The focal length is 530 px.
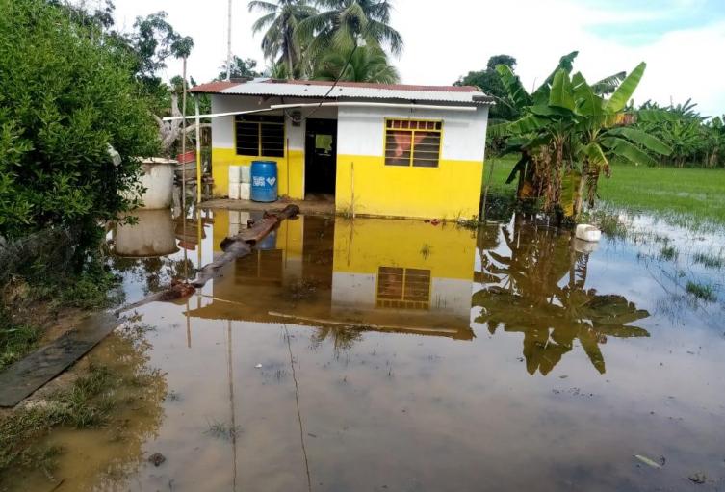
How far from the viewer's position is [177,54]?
2525 cm

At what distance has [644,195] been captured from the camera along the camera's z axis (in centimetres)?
1862

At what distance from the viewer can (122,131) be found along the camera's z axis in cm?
626

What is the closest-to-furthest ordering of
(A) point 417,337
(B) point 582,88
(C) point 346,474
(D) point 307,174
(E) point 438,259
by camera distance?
(C) point 346,474 < (A) point 417,337 < (E) point 438,259 < (B) point 582,88 < (D) point 307,174

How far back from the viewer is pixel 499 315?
22.0 feet

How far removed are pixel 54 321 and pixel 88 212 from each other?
1256 millimetres

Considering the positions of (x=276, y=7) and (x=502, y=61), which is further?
(x=502, y=61)

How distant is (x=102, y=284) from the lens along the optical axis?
6.84 meters

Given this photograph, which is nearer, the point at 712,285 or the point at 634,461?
the point at 634,461

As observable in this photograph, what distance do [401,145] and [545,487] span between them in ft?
34.2

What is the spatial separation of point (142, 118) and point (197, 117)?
5100 millimetres

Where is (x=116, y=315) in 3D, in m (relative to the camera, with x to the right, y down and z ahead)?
(-2.78, 0.78, 6.00)

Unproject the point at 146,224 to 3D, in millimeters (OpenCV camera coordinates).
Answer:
(-4572, -449, 11258)

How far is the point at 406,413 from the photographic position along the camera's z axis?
4.24m

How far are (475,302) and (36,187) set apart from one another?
5.37 meters

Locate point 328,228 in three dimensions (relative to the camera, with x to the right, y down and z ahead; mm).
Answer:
(-734, -378, 11570)

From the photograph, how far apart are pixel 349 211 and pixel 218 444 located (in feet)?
31.9

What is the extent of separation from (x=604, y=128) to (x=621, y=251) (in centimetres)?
333

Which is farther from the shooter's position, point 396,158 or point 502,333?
point 396,158

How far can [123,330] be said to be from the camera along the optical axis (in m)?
5.62

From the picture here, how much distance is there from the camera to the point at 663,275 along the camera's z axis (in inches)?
345

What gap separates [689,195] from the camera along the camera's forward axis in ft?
62.3

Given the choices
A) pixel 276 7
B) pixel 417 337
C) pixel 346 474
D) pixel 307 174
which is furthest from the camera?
pixel 276 7
